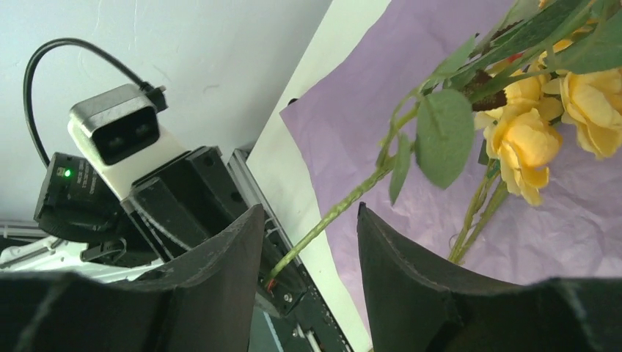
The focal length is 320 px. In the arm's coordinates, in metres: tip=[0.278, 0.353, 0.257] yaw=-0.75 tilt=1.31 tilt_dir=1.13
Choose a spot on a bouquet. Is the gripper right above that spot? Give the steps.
Bouquet: pixel (524, 87)
Spot straight below the gripper: (501, 240)
Gap right in the image ≈ 0.068 m
Gap up in the image ≈ 0.089 m
Image right, in the arm's axes = (cos(yaw), sin(yaw)) = (cos(-0.75), sin(-0.75)) = (0.732, -0.682)
Image up, in the arm's axes = (-sin(yaw), cos(yaw)) = (0.682, 0.732)
Move = gap right · image right + gap up · image up = 0.068 · (0.732, -0.682) + 0.089 · (0.682, 0.732) = (0.110, 0.019) m
New position = tip + move = (0.278, 0.353) + (0.110, 0.019) = (0.388, 0.372) m
Length of the move = √(0.110² + 0.019²) = 0.112 m
Lined up (within 0.02 m)? 0.112 ≥ 0.02, so no
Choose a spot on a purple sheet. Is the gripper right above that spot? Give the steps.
Purple sheet: pixel (558, 240)
Spot straight below the gripper: (501, 240)
Gap right in the image ≈ 0.046 m
Gap up in the image ≈ -0.002 m
Image right, in the arm's axes = (cos(yaw), sin(yaw)) = (cos(-0.75), sin(-0.75)) = (0.732, -0.682)
Image up, in the arm's axes = (-sin(yaw), cos(yaw)) = (0.682, 0.732)
Move = gap right · image right + gap up · image up = 0.046 · (0.732, -0.682) + (-0.002) · (0.682, 0.732) = (0.032, -0.033) m
New position = tip + move = (0.278, 0.353) + (0.032, -0.033) = (0.310, 0.320) m
Length of the move = √(0.032² + (-0.033)²) = 0.046 m
Lined up (within 0.02 m)? 0.046 ≥ 0.02, so no
